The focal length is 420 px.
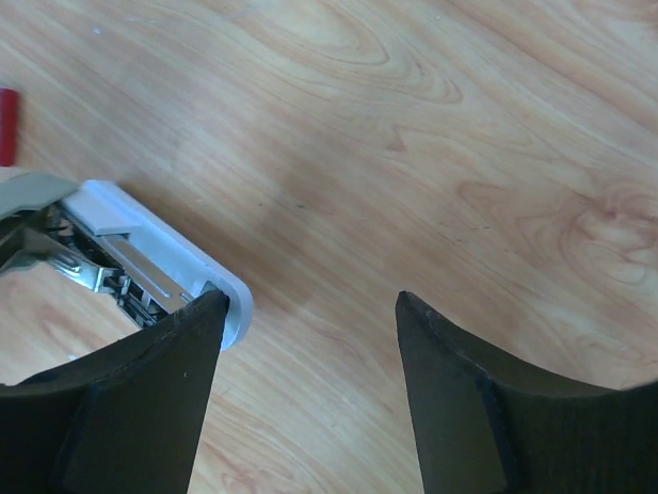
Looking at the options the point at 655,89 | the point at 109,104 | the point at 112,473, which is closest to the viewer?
the point at 112,473

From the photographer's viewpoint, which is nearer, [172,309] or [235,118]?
[172,309]

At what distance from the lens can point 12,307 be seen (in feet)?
0.738

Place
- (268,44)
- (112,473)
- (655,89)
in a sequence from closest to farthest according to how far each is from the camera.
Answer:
1. (112,473)
2. (655,89)
3. (268,44)

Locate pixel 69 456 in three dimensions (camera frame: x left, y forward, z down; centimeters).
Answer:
(3.8, 6.0, 3.1)

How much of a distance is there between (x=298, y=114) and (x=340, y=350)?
10.1cm

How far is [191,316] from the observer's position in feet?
0.382

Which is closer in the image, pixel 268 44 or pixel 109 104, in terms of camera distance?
pixel 268 44

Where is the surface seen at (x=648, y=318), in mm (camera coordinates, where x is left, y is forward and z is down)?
(-114, 147, 25)

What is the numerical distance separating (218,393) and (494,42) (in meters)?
0.189

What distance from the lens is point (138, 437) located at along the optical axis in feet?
0.267

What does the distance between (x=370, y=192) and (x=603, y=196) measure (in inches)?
3.27

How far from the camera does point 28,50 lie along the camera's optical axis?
7.91 inches

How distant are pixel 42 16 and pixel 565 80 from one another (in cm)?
23.2

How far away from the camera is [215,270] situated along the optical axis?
15.9 cm

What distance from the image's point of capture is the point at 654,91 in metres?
0.138

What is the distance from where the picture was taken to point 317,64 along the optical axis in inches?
6.52

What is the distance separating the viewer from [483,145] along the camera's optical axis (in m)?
0.154

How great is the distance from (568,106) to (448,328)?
9.6cm

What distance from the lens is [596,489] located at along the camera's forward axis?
46 mm

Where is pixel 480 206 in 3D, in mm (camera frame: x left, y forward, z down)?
(-57, 157, -15)

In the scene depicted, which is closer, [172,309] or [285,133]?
[172,309]

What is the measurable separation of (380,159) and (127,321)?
0.147 metres
